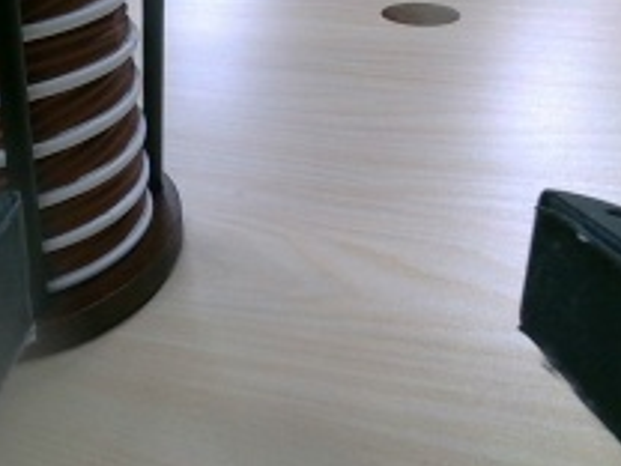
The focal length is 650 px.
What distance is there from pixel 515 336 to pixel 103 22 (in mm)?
140

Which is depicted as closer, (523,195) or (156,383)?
(156,383)

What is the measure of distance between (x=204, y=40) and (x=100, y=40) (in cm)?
24.0

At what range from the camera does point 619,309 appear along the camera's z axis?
0.280ft

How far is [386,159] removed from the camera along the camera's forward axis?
0.887 ft

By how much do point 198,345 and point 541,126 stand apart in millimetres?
192

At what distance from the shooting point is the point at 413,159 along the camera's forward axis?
0.889 ft

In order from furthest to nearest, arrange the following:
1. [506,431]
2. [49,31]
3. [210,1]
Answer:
[210,1] > [506,431] > [49,31]

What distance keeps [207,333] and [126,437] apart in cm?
3.9

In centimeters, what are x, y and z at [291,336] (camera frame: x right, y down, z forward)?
(-0.6, 2.9, 18.8)

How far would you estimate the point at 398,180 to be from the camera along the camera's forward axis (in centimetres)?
25.8

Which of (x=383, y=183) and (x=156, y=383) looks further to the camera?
(x=383, y=183)

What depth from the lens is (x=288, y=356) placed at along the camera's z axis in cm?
18.2

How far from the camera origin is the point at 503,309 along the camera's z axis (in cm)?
20.1

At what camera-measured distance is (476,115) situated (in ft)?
1.00

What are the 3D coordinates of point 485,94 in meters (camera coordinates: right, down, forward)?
(0.083, -0.068, 0.325)

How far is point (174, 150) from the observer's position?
0.27 m

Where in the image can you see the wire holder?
(13, 52)
